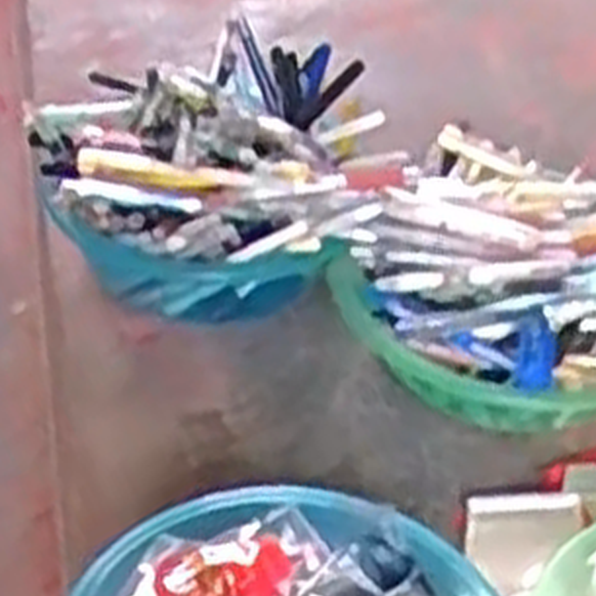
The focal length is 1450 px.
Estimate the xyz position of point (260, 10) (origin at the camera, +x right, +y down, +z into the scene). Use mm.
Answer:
(-33, -253, 1292)

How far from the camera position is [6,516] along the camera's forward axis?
106.8cm

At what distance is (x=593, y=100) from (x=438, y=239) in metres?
0.357

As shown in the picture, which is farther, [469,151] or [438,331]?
[469,151]

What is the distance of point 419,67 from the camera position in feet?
3.767

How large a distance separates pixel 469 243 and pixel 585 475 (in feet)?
0.497

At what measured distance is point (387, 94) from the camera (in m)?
1.129

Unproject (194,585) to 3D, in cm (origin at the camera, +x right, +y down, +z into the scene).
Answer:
(-4.9, 13.6, 67.9)

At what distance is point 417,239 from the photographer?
895mm

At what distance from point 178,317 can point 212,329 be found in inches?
0.94

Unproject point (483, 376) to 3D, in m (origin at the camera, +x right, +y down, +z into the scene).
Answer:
(0.110, 0.047, 0.874)

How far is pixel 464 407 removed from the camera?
35.02 inches

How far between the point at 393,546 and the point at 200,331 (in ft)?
0.932

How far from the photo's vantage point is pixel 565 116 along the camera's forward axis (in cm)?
115.4

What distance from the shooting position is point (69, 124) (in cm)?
96.1

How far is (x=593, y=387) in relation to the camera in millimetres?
862

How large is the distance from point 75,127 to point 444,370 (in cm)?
29.3

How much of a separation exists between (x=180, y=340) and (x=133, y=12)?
0.385 m

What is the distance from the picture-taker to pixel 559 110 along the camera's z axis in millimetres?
1154
